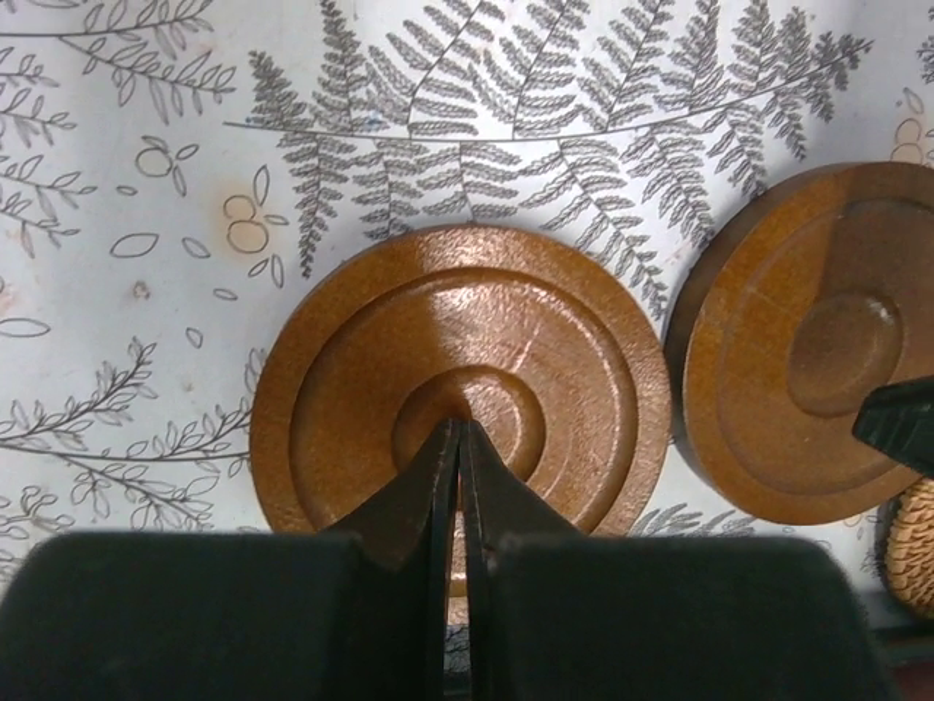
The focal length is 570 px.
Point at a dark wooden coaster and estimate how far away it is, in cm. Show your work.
Location: (803, 310)
Edge pixels: (799, 175), (799, 523)
Size in the image = 523 − 175 = 348 px
Physical size ≈ 10.5 cm
Distance from the camera = focal length × physical size / size in the image = 570 × 10.5 / 348 = 17.2 cm
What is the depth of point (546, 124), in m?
0.138
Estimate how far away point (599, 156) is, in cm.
14.3
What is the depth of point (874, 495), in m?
0.180
